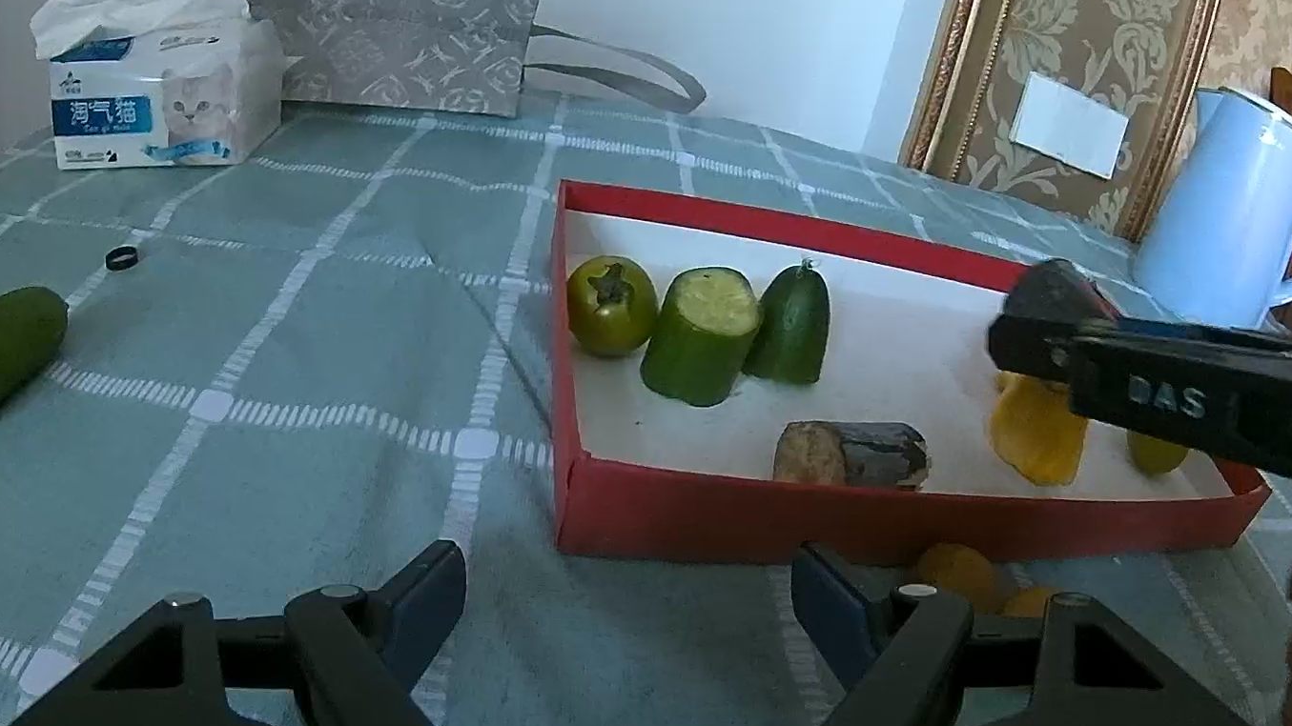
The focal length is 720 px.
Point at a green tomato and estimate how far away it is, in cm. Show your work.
Pixel: (613, 301)
Opposite edges: (612, 256), (612, 356)
Size in the image = 356 - 256 = 100 px
Actual size: about 3.5 cm
Depth = focal length * actual size / size in the image = 720 * 3.5 / 100 = 25.2 cm
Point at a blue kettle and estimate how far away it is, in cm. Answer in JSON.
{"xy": [1217, 249], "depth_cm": 48.4}
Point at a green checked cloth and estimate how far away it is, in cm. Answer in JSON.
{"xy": [311, 387], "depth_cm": 21.7}
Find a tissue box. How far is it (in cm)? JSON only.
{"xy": [178, 94], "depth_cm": 31.2}
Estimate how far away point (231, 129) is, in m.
0.34
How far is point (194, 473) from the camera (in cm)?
17.5
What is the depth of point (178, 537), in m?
0.16
